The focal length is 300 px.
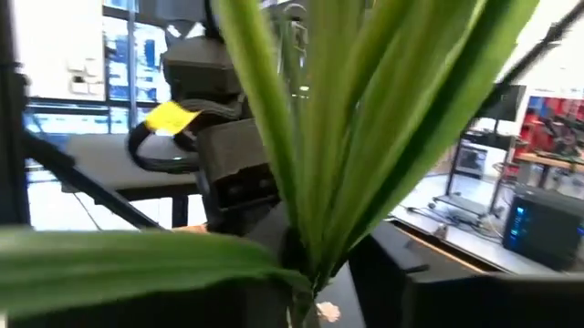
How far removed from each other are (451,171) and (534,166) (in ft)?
3.241

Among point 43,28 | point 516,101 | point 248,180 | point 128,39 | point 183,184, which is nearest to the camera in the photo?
point 248,180

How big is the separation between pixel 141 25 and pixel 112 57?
0.397 meters

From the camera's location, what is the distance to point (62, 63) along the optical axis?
2372 mm

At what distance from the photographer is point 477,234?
9.826 ft

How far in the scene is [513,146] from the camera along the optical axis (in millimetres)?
3071

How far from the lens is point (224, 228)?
0.177 metres

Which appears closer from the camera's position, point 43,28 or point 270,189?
point 270,189

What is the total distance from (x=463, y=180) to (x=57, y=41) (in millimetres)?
4422

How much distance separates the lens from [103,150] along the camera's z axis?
97.0cm

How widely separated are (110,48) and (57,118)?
74.0cm

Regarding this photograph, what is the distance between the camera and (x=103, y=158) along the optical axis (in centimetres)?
89.4

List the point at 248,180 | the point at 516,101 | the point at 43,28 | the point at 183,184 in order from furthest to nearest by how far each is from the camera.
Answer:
the point at 516,101, the point at 43,28, the point at 183,184, the point at 248,180

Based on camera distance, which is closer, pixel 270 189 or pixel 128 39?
pixel 270 189

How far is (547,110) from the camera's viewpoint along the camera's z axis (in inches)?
119.20

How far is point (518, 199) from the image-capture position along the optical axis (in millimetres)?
2671

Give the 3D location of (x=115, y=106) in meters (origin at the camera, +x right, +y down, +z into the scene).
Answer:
(-1.660, -0.543, 2.683)

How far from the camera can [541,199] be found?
105.07 inches

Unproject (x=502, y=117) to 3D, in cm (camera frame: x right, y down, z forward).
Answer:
(216.8, -50.8, 312.8)

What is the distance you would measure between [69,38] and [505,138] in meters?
4.156

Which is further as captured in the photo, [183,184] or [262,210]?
[183,184]

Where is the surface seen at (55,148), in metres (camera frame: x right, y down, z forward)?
(-0.293, -0.020, 0.355)

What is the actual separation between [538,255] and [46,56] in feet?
14.394
